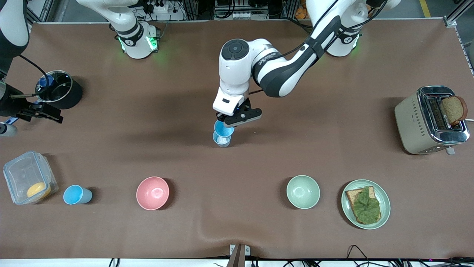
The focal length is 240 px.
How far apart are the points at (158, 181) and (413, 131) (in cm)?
108.7
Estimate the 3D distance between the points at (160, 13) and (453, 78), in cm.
223.3
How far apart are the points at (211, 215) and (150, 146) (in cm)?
41.5
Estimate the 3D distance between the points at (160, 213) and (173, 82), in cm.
62.8
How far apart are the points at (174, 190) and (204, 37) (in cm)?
80.7
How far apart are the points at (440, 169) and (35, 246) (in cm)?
170.7
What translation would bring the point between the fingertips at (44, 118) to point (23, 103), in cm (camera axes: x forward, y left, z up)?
-11.5, -3.8, 3.0
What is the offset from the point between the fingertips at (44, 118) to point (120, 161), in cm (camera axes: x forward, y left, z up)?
38.2, -4.0, -16.9
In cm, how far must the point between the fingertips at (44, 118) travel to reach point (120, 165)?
42.1
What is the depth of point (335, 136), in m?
1.107
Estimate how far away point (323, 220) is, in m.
0.988
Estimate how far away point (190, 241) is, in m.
0.970
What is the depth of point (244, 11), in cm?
218.2
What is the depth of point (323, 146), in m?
1.093
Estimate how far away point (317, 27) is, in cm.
59.3
